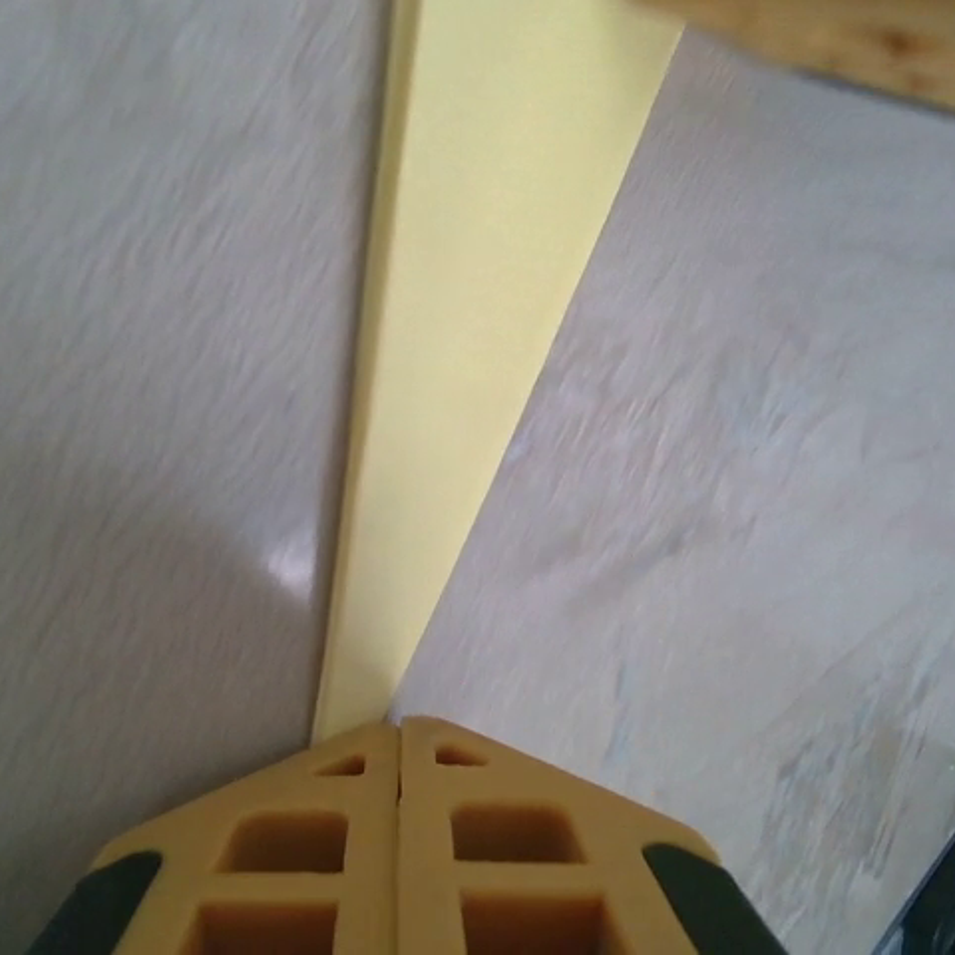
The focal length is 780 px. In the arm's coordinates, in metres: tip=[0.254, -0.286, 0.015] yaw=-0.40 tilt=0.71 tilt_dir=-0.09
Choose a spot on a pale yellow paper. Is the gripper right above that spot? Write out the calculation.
Pale yellow paper: at (518, 108)
Where the gripper would land: (391, 753)
Offset right in the image ≈ 0.015 m
Offset up in the image ≈ 0.073 m
Image right, in the arm's axes = (cos(yaw), sin(yaw)) = (cos(-0.40), sin(-0.40)) = (0.921, -0.389)
Image up, in the arm's axes = (-sin(yaw), cos(yaw)) = (0.389, 0.921)
Move = offset right × image right + offset up × image up = 0.015 × (0.921, -0.389) + 0.073 × (0.389, 0.921) = (0.042, 0.061) m
Target = tip + move = (0.254, -0.286) + (0.042, 0.061) = (0.296, -0.225) m
Length of the move = √(0.042² + 0.061²) = 0.074 m
Lined up (within 0.02 m)? 0.074 ≥ 0.02, so no
